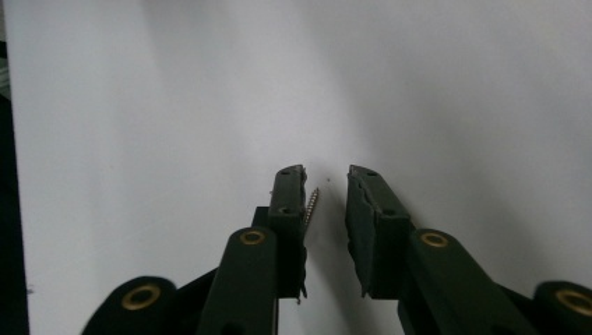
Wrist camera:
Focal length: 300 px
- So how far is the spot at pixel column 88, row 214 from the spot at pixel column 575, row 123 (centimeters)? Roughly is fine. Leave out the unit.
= 20
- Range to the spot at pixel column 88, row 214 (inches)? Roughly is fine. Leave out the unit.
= 5
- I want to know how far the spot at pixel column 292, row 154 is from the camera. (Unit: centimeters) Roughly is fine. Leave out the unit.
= 12
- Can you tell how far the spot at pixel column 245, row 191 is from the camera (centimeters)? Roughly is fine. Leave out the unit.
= 12
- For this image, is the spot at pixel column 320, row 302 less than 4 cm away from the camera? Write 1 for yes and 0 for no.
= 0
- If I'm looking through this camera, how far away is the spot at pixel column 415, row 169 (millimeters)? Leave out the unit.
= 114
